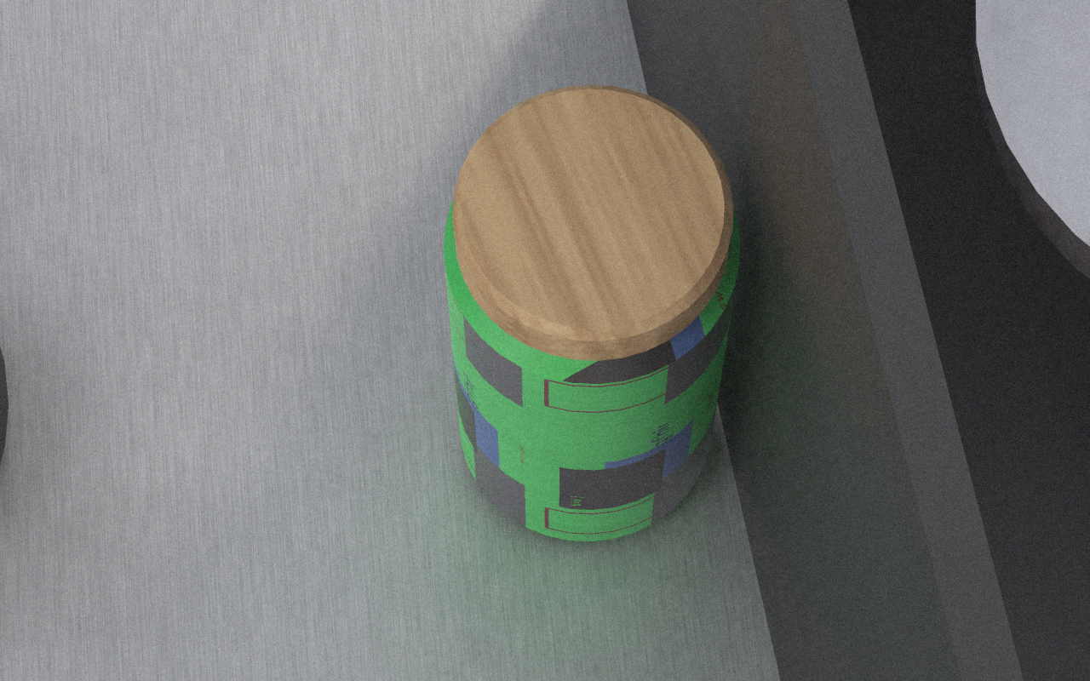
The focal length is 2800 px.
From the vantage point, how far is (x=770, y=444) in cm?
62.6

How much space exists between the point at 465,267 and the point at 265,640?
0.149 meters

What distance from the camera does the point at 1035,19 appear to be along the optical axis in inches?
26.14

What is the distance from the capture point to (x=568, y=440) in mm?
619

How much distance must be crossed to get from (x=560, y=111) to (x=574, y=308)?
4.4cm

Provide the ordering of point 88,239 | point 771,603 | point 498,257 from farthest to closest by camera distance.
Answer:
point 88,239 > point 771,603 > point 498,257

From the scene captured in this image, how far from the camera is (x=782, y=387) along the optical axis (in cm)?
59.3

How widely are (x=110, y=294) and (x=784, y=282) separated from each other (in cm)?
22.1

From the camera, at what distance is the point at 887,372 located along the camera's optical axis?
474 millimetres

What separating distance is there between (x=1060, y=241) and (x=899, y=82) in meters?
0.132

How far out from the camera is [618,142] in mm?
583

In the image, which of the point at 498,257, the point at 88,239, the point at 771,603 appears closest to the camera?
the point at 498,257

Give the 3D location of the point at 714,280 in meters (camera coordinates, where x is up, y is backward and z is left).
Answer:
(0.012, -0.575, -0.035)

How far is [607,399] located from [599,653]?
10.9cm

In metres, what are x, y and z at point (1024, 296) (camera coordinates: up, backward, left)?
(0.011, -0.714, -0.122)

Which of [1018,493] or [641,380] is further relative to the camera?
[1018,493]

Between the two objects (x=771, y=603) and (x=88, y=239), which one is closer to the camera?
(x=771, y=603)

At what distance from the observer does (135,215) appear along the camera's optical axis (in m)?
0.726

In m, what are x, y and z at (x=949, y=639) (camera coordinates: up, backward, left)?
(-0.049, -0.459, -0.066)

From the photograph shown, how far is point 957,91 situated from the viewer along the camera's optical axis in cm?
73.5

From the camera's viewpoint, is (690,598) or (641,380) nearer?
(641,380)

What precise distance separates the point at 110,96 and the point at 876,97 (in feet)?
0.662

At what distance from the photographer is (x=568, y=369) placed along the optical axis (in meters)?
0.584
